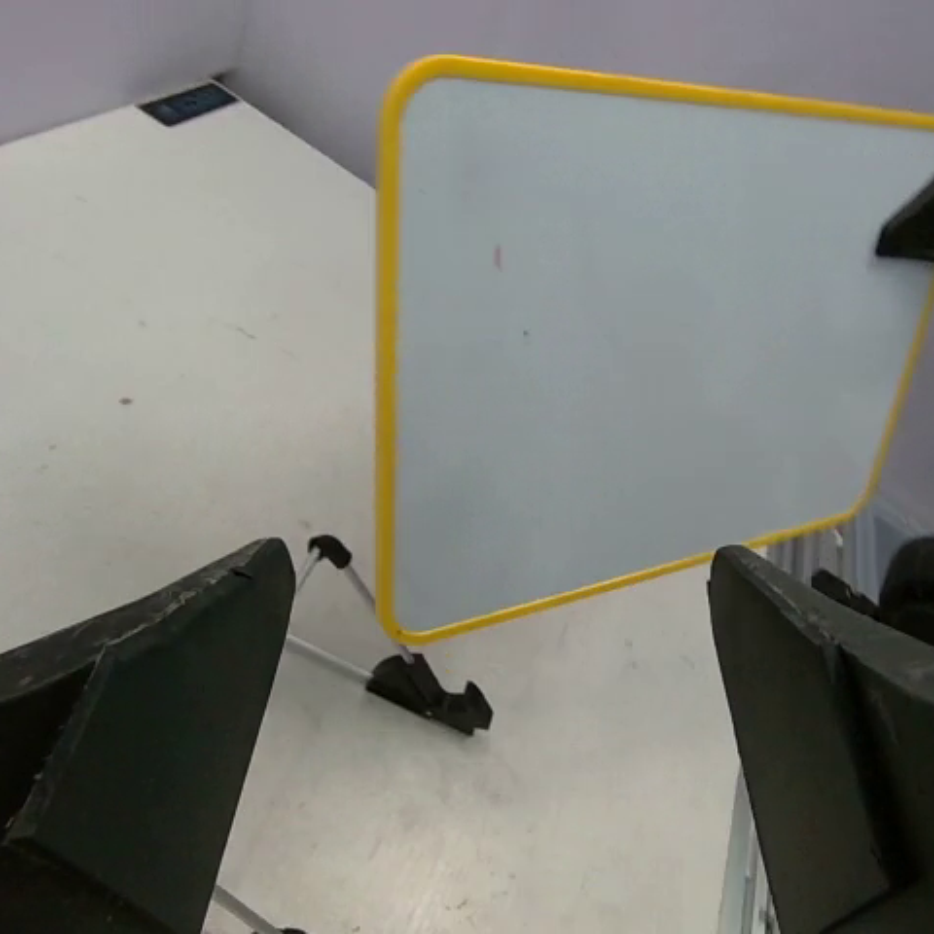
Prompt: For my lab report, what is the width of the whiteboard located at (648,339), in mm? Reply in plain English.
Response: The whiteboard located at (648,339) is approximately 208 mm in width.

